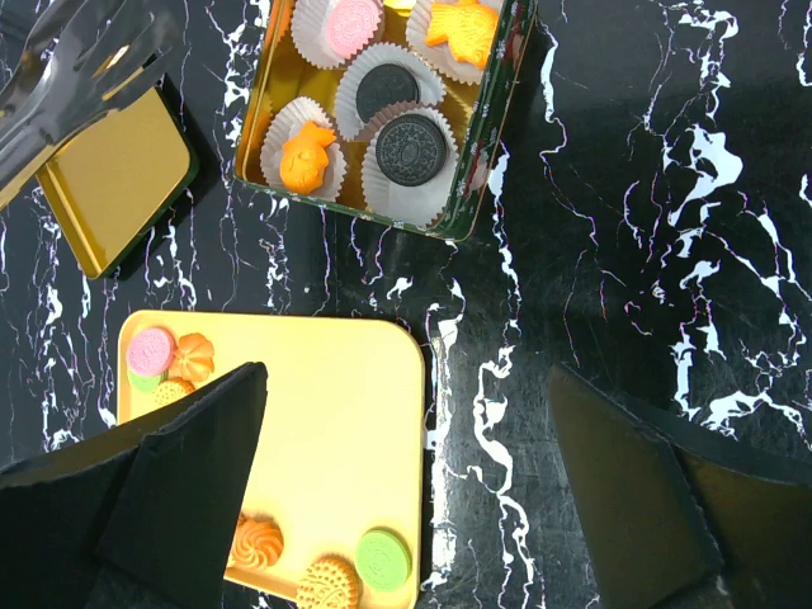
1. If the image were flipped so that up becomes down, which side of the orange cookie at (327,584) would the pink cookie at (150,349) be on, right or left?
Left.
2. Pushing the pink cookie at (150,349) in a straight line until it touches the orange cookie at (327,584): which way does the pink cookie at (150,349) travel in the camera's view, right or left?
Right.
